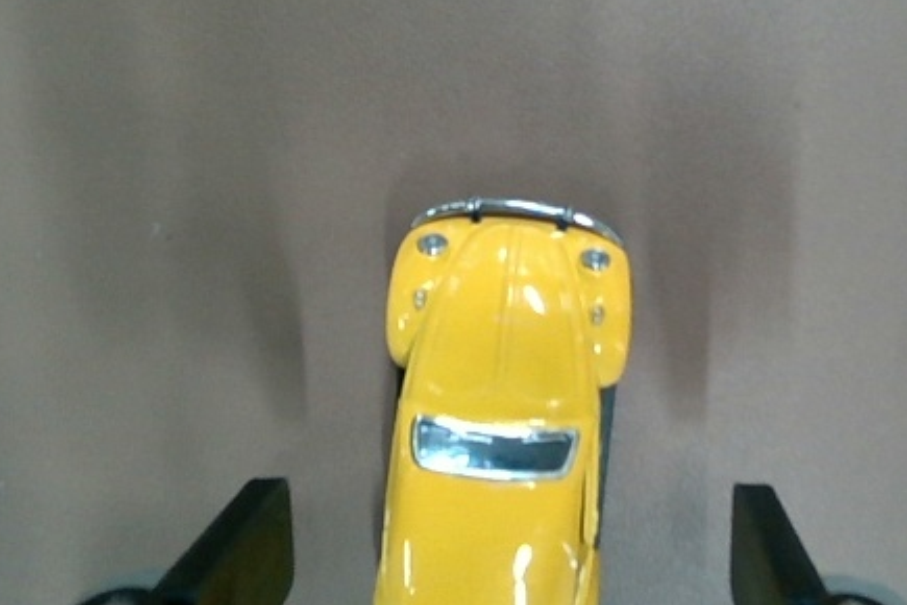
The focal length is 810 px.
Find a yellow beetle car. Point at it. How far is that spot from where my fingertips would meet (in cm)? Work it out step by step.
Where the fingertips would meet: pixel (519, 505), depth: about 16.4 cm
Yellow beetle car: pixel (499, 443), depth: about 14.3 cm
Ahead = object depth - fingertip depth = 14.3 - 16.4 = -2.1 cm
Right of the fingertips: about -0.2 cm
Down from the fingertips: about -1.9 cm
Straight-line distance = sqrt(ahead^2 + right^2 + down^2) = sqrt((-2.1)^2 + (-0.2)^2 + (-1.9)^2) = 2.8 cm
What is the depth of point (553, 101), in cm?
16.4
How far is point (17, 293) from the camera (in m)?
0.166
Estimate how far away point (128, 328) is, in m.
0.168
